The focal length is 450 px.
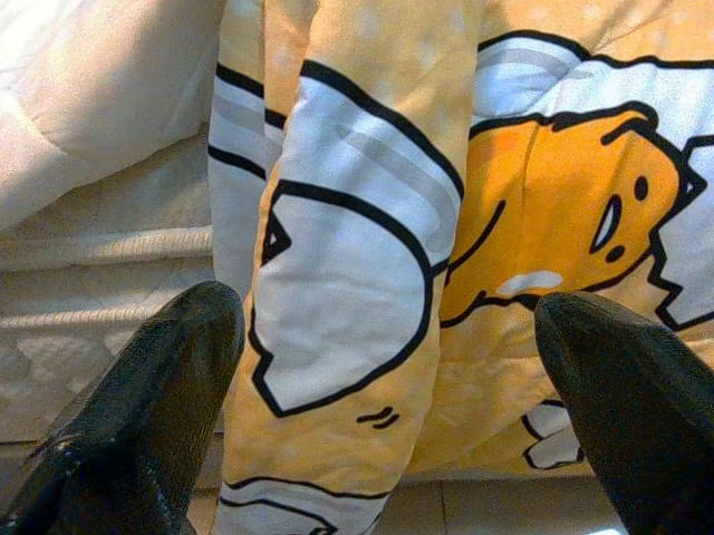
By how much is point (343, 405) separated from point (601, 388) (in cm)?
14.4

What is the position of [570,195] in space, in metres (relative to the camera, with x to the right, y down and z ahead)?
(0.120, -0.035, 0.242)

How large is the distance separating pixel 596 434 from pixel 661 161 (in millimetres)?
212

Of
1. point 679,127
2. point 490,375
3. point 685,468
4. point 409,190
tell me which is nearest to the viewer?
point 685,468

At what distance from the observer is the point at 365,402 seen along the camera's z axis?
210 mm

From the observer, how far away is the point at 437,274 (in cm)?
19.9

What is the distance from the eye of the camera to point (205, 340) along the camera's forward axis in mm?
81

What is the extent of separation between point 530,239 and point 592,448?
183 millimetres

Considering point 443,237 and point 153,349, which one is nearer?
point 153,349

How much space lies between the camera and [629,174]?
0.238 metres

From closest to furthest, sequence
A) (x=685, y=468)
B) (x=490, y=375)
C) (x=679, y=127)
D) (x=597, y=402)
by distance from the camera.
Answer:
(x=685, y=468)
(x=597, y=402)
(x=679, y=127)
(x=490, y=375)

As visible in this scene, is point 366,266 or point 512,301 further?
point 512,301

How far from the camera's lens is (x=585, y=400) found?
8.7 cm

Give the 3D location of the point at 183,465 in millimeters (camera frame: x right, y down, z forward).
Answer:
(-27, 33, 72)

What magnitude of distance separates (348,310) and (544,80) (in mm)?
166

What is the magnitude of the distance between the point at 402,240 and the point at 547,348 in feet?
0.304

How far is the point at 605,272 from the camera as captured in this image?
25.8cm

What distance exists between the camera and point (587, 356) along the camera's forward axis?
0.084m

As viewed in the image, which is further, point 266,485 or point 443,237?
point 266,485

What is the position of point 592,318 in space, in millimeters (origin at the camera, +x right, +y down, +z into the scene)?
(46, 11, 83)

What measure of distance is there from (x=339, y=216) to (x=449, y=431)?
21.2 cm

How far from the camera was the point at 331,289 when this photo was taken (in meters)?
0.187

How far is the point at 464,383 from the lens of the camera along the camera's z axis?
30.5 cm
